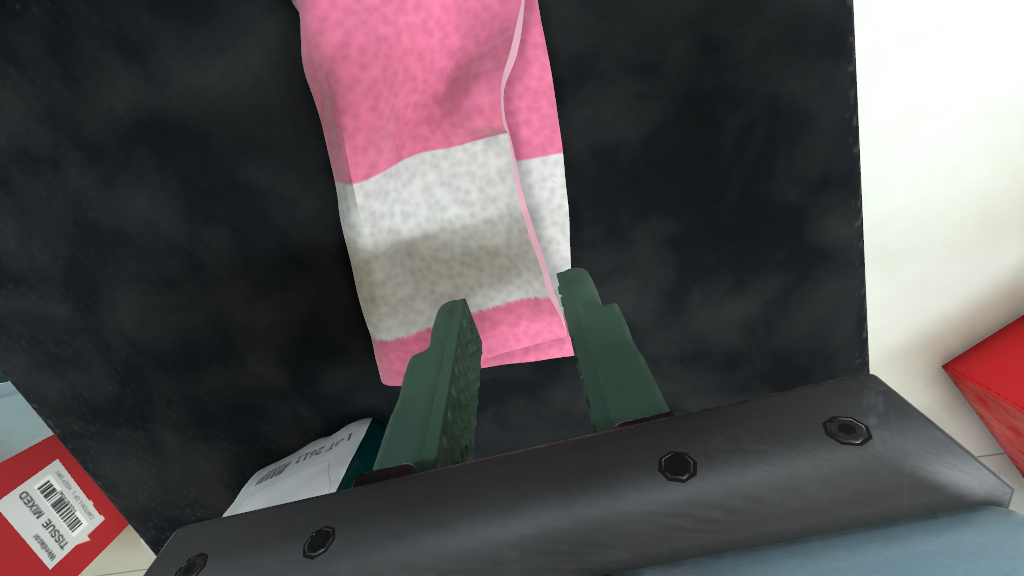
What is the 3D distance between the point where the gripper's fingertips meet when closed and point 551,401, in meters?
0.097

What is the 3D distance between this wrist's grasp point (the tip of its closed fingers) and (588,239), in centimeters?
6.5

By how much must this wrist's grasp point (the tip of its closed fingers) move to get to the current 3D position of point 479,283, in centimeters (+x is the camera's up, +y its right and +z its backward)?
(0.9, -1.7, -4.6)

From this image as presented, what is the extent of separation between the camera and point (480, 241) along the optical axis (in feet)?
0.630

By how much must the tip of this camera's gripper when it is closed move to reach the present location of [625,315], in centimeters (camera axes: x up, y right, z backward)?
(-0.6, 5.4, -6.1)

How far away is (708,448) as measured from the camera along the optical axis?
0.056 m

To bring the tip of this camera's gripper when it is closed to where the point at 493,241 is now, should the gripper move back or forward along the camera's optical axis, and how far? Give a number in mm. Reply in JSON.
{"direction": "forward", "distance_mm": 39}

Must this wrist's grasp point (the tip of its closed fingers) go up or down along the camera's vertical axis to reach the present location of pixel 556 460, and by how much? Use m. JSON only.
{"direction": "down", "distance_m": 0.017}

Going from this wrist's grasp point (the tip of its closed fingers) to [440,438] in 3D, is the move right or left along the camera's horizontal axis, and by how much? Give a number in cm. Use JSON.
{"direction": "left", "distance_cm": 1.7}

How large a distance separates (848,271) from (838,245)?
0.015 m

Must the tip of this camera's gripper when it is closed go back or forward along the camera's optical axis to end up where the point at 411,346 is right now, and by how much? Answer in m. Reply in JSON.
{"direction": "forward", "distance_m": 0.046}

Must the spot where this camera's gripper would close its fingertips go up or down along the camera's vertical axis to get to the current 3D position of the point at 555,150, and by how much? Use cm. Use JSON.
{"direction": "up", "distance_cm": 6.5}

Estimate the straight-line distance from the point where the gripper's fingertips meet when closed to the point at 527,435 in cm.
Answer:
11.5

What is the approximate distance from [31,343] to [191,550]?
25.7 centimetres

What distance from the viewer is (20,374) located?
0.761 ft

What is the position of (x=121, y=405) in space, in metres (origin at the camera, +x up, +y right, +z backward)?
(-0.065, -0.216, -0.238)

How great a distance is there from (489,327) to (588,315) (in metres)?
0.096

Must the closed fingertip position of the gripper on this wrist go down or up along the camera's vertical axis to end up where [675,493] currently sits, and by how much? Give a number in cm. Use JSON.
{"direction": "down", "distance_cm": 1.7}

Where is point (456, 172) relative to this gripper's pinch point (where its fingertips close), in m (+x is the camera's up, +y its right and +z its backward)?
(0.056, -0.025, -0.029)

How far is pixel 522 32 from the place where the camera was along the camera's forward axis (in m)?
0.167
